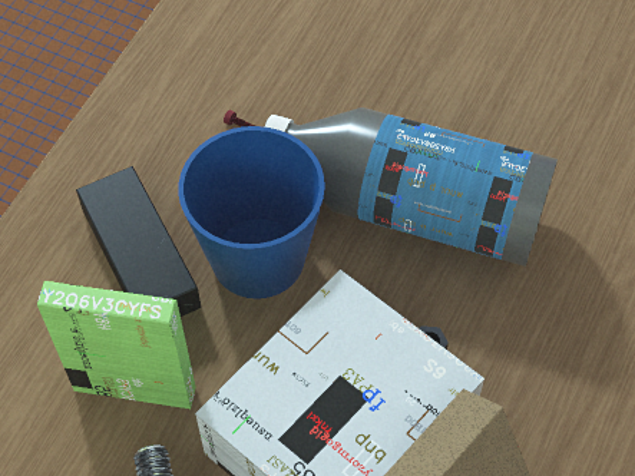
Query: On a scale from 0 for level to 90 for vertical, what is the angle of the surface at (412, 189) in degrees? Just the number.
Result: 46
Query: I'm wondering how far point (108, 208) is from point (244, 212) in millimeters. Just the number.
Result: 85
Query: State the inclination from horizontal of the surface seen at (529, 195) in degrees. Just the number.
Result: 20
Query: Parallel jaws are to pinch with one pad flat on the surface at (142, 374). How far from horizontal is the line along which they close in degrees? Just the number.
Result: 0
